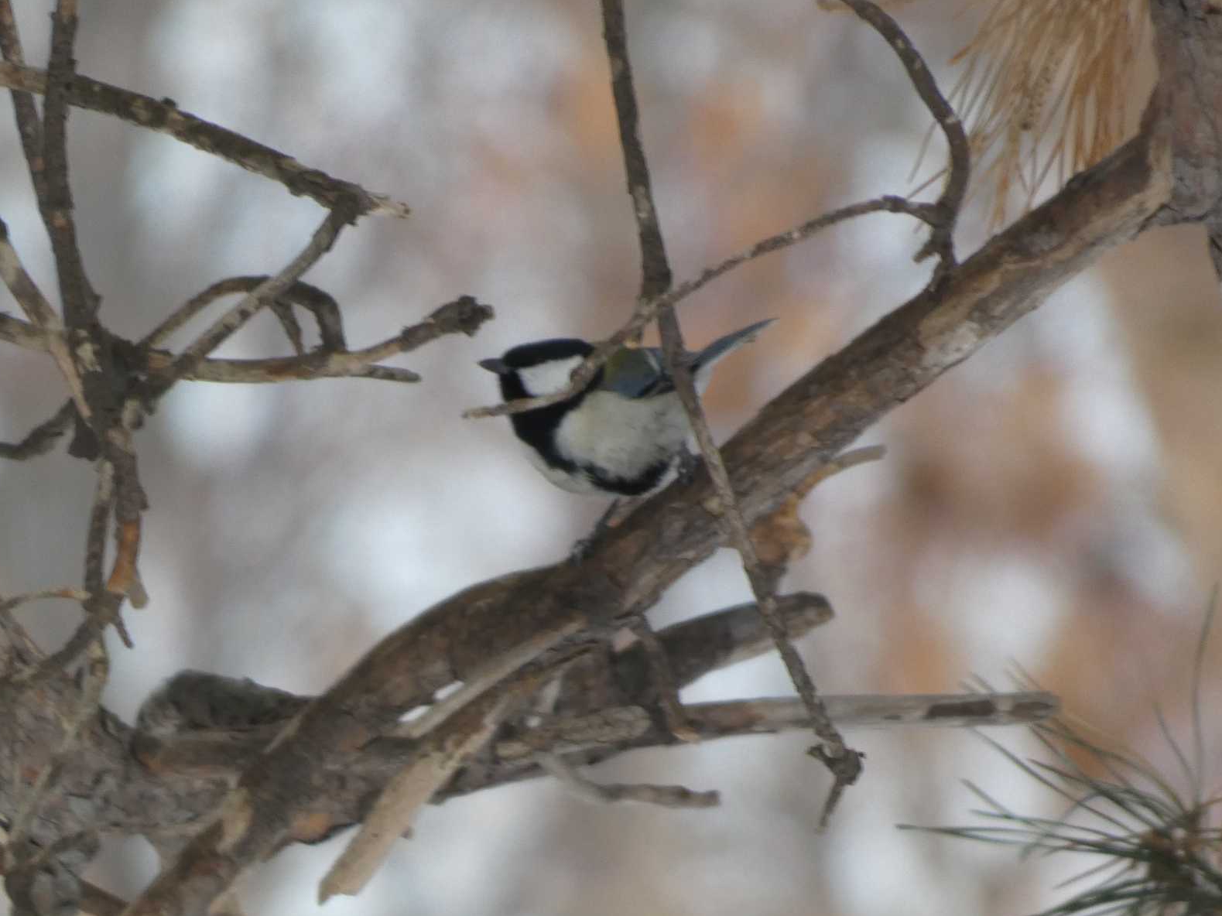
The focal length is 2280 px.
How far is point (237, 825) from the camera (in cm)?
71.2
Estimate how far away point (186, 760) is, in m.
0.749
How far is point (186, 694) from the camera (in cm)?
76.4
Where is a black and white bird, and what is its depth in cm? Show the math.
Pixel: (606, 411)
Opposite edges: (511, 418), (771, 319)
Span in the image = √((771 − 511)² + (418 − 319)²) = 278 px
Real span ≈ 11.0 cm
Distance = focal length × real span ÷ span in the image = 2280 × 11.0 ÷ 278 = 90.2 cm
